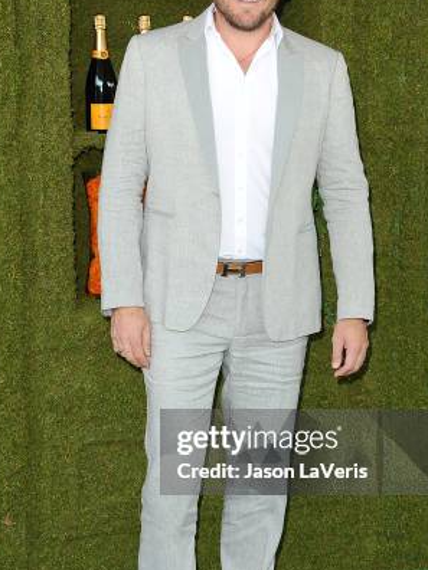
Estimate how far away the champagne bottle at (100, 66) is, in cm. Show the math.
Endpoints: (103, 14), (88, 131)
True span ≈ 33.8 cm
Span in pixels = √((103 − 88)² + (131 − 14)²) = 118 px
Focal length ≈ 1090 px
Depth = focal length × true span / span in pixels = 1090 × 33.8 / 118 = 312.2 cm
